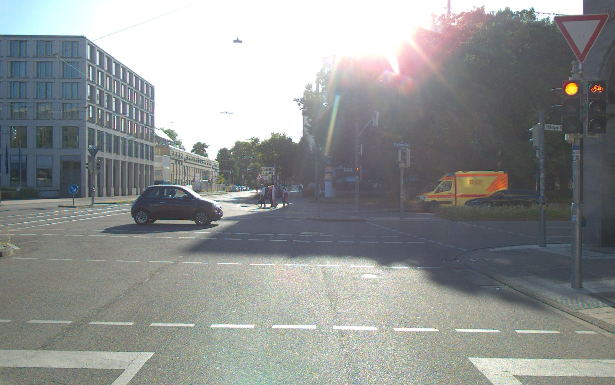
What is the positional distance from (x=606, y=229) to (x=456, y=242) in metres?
4.16

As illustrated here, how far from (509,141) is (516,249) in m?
31.4

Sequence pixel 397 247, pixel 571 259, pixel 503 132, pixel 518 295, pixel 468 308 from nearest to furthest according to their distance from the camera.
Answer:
pixel 468 308, pixel 518 295, pixel 571 259, pixel 397 247, pixel 503 132

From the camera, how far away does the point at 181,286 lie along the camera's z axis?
8545mm

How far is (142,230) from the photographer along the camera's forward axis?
62.2 ft

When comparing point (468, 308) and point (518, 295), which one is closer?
point (468, 308)

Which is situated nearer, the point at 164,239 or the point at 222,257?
the point at 222,257

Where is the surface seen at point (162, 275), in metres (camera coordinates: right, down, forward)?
(-2.53, 1.38, 9.53)

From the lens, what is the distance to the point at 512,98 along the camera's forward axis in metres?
42.4

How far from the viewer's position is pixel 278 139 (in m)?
76.4

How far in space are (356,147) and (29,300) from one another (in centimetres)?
3440

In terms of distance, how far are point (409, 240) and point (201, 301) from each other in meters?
10.2

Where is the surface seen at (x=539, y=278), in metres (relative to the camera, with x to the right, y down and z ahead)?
(4.14, 1.47, 9.62)

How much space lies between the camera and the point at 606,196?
13.6m

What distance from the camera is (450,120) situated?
137ft

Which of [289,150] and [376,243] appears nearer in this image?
[376,243]

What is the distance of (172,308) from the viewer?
7.10 metres

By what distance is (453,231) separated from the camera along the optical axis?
1951 cm

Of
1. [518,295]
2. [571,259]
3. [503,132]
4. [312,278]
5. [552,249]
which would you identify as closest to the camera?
[518,295]

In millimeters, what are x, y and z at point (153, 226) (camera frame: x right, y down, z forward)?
(-5835, 1212, 20695)

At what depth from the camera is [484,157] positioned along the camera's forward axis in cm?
4971

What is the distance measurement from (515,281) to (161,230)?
1297 cm

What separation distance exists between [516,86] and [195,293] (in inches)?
1596
